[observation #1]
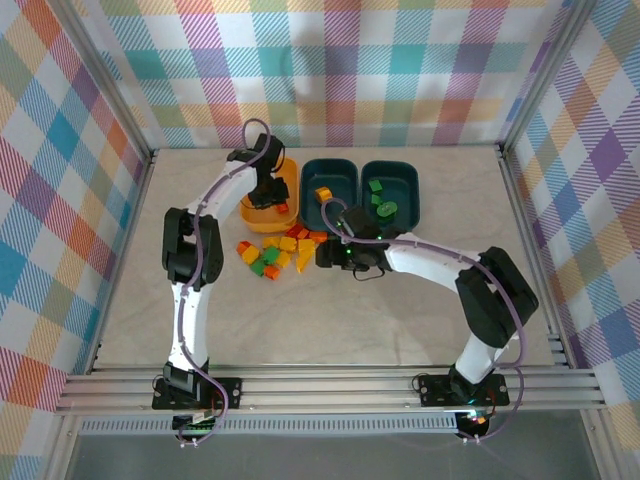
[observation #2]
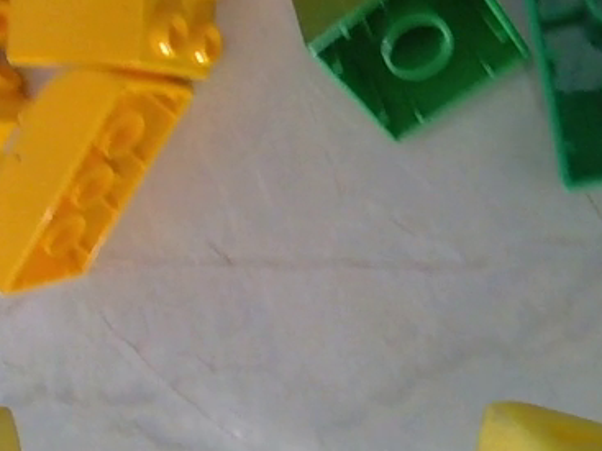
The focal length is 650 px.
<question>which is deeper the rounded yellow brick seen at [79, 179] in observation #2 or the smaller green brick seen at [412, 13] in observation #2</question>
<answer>The rounded yellow brick.</answer>
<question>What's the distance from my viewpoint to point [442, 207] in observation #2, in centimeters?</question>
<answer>It's about 14.5 cm away.</answer>
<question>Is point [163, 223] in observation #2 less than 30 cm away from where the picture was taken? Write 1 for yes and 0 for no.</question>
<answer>1</answer>
